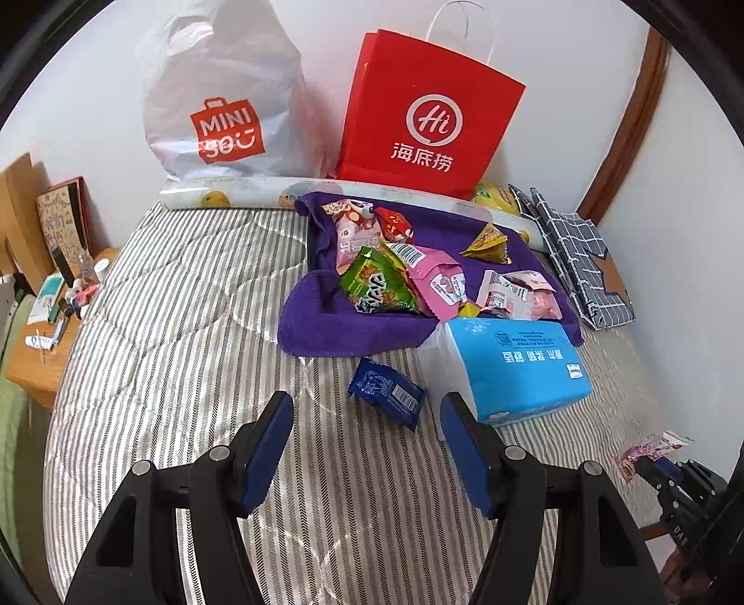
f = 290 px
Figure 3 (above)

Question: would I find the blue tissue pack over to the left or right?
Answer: right

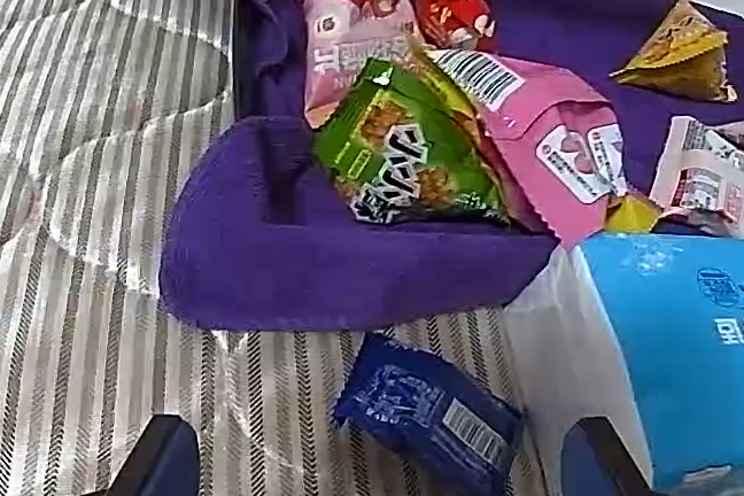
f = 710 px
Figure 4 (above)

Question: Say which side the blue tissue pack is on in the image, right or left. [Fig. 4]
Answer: right

